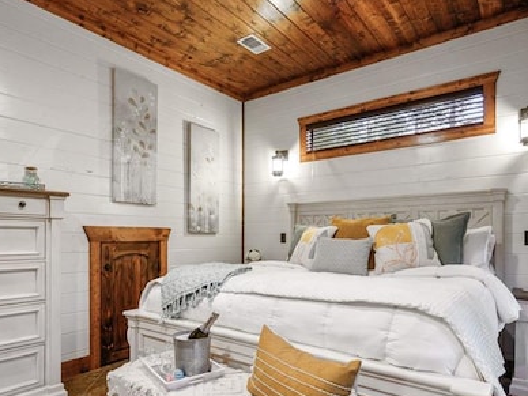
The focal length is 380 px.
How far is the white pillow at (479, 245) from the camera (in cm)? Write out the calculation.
Edge pixels: (484, 226), (484, 268)
Actual size ≈ 30.3 cm
Size in the image = 268 - 226 = 42 px
Distance from the camera = focal length · actual size / size in the image = 380 · 30.3 / 42 = 274.1 cm
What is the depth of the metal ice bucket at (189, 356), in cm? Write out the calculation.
Edge pixels: (186, 332), (186, 376)
Actual size ≈ 20.9 cm
Size in the image = 376 - 332 = 44 px
Distance from the camera = focal length · actual size / size in the image = 380 · 20.9 / 44 = 180.5 cm
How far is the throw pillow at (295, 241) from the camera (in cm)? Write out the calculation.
Edge pixels: (306, 225), (288, 256)
Actual size ≈ 34.2 cm
Size in the image = √((306 - 288)² + (256 - 225)²) = 36 px
Distance from the camera = focal length · actual size / size in the image = 380 · 34.2 / 36 = 361.0 cm
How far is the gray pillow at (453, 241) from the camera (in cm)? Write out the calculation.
Edge pixels: (456, 212), (456, 264)
Actual size ≈ 36.6 cm
Size in the image = 264 - 212 = 52 px
Distance from the camera = focal length · actual size / size in the image = 380 · 36.6 / 52 = 267.5 cm
